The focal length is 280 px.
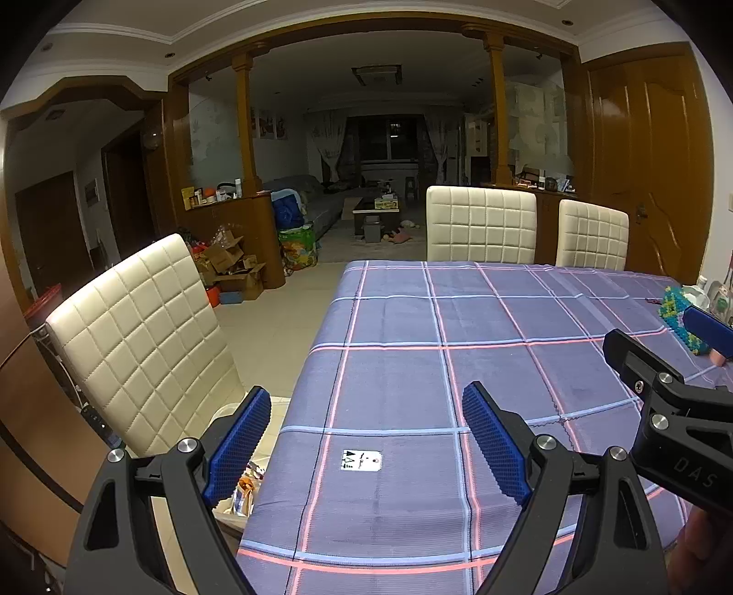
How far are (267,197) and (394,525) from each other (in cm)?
245.2

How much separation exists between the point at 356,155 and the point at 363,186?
0.716 metres

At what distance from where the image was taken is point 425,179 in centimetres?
524.6

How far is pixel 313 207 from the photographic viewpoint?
4095 millimetres

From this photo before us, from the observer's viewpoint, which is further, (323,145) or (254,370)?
(323,145)

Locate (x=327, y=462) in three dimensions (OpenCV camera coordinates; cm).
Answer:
(-4.4, 17.0, 28.0)

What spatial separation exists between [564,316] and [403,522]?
0.520 metres

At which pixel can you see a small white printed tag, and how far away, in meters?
(361, 460), 0.281 meters

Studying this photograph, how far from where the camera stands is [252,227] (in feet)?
7.285

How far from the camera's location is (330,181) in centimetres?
537.6

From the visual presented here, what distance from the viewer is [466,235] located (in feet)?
2.832

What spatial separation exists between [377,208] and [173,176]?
2431mm

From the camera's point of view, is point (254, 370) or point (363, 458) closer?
point (363, 458)

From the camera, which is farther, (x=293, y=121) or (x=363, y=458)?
(x=293, y=121)

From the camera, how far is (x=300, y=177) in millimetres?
4986

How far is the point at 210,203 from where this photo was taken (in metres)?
2.136

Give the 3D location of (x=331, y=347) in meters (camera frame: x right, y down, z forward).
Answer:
(-0.058, 0.062, 0.465)

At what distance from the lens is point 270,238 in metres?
2.325
